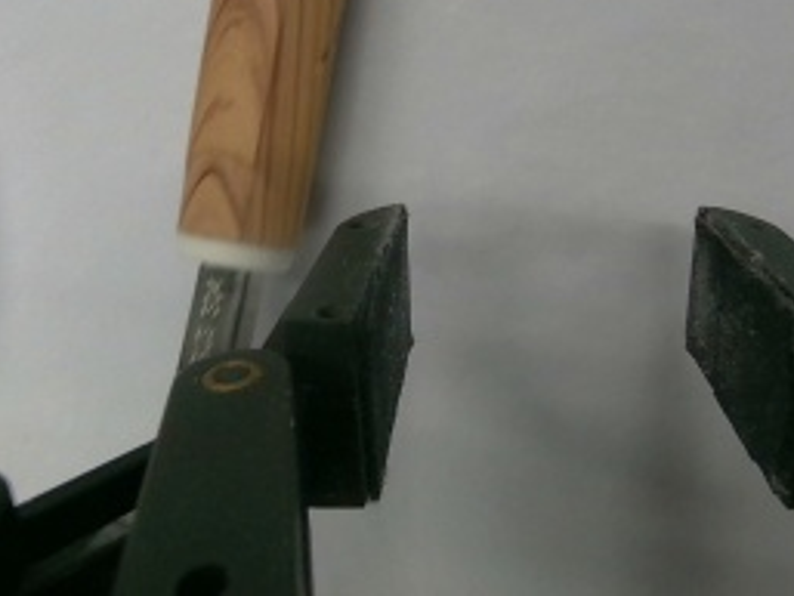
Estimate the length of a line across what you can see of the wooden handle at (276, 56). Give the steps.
True size ≈ 2.0 cm
Edges: (206, 43), (330, 66)
Size in the image = √((330 − 206)² + (66 − 43)²) = 126 px
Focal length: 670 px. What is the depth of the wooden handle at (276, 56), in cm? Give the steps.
Depth = focal length × true size / size in the image = 670 × 2.0 / 126 = 10.6 cm
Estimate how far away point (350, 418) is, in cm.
7.2
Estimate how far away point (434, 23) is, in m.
0.120
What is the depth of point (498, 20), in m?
0.118
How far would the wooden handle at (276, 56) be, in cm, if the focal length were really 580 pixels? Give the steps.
Depth = focal length × true size / size in the image = 580 × 2.0 / 126 = 9.2 cm
